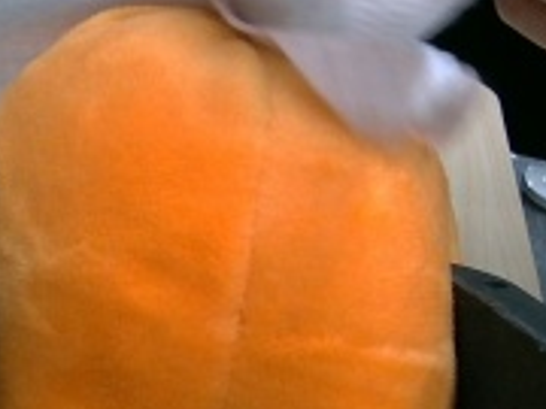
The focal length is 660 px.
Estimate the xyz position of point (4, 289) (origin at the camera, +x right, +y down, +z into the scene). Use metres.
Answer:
(-0.034, 0.011, 0.078)

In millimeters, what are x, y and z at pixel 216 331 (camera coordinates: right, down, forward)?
(-6, 14, 74)

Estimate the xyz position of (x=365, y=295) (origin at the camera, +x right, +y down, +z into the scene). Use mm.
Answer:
(10, 11, 79)

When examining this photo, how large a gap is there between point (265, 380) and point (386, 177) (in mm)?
29

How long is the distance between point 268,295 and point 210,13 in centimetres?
4.4

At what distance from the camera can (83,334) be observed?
73 mm

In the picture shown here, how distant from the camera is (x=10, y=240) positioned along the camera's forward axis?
3.12 inches

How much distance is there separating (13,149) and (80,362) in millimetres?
29

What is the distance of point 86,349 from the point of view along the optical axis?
73 mm

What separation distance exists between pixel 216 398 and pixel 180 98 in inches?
1.39

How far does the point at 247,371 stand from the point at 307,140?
28 millimetres

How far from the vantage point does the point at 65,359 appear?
74 mm

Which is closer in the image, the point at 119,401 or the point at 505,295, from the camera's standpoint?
the point at 119,401

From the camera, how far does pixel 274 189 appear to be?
79 millimetres

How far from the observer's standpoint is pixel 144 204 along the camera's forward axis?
75 mm

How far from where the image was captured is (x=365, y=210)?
0.08 m

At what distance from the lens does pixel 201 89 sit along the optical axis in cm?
8.0

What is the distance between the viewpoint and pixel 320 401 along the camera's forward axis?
0.07m

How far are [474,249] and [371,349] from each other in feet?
0.75
